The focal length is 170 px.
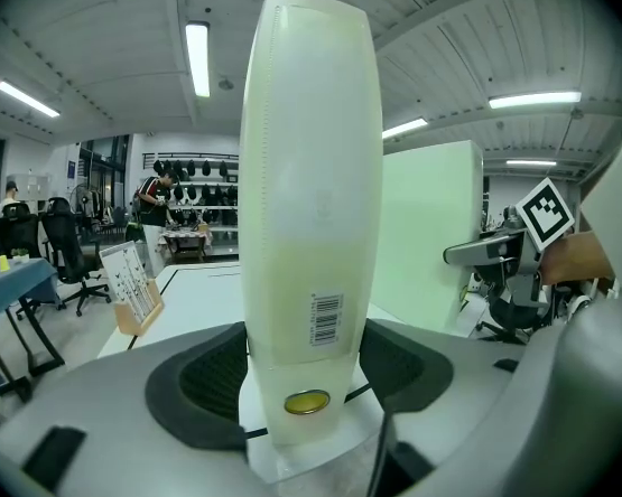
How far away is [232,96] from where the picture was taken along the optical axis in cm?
202.4

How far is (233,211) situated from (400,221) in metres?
3.169

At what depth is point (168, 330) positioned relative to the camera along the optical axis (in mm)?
222

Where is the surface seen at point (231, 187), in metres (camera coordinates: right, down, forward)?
(-1.421, -1.097, 2.733)

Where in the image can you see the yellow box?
(314, 181)

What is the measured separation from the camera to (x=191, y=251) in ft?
7.523

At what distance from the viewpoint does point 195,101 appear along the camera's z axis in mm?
1872

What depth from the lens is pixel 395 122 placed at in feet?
8.912

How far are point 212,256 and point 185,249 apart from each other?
1.837 ft

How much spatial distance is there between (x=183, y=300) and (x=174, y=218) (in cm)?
295.2

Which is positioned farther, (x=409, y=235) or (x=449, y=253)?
(x=409, y=235)

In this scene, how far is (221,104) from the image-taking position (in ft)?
7.165

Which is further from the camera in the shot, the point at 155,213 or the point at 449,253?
the point at 155,213

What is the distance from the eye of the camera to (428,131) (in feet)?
8.176

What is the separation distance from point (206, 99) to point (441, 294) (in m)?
3.660

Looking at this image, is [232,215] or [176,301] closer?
[176,301]

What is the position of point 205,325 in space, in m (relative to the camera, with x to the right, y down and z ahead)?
(-0.189, 0.143, 0.262)

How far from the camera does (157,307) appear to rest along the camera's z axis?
254mm
